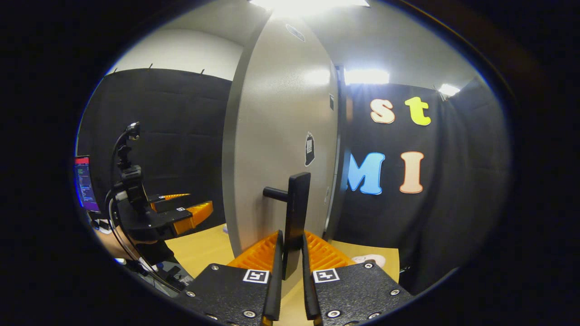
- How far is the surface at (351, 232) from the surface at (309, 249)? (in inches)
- approximately 35.1 inches
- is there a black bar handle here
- yes
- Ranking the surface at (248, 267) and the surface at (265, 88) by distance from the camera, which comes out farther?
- the surface at (265, 88)
